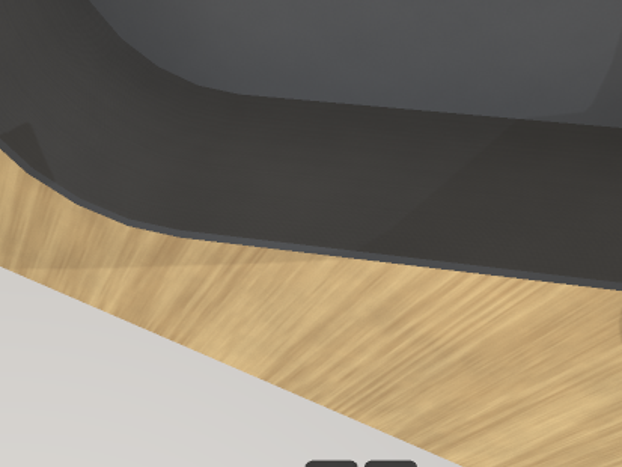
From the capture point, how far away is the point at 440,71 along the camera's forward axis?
24.5 centimetres

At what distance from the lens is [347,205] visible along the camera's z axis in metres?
0.231

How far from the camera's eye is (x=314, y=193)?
0.236 m

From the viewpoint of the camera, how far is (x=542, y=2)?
0.712 ft

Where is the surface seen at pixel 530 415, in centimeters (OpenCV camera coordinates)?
(12.9, 10.6, 41.2)

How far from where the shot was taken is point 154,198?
0.781 feet

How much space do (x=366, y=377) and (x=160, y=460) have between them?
0.152m

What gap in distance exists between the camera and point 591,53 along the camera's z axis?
226 mm

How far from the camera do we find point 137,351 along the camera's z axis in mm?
500

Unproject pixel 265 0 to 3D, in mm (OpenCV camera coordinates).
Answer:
(-15, -77, 240)

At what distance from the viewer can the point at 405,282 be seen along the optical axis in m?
0.343

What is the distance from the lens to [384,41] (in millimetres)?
241

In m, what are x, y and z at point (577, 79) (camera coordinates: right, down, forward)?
(0.088, -0.051, 0.234)
